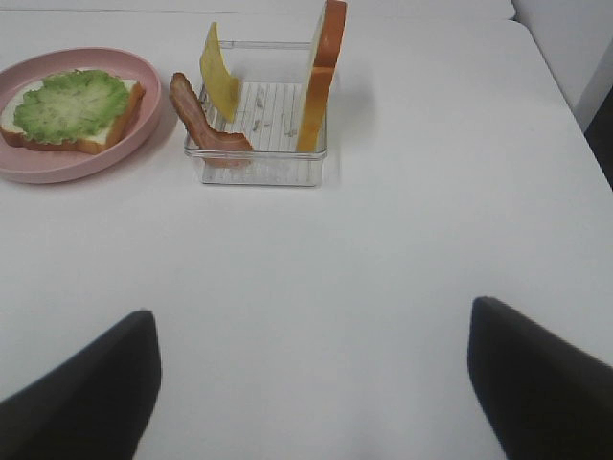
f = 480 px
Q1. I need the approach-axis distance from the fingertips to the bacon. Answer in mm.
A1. 353

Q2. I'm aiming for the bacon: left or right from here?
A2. left

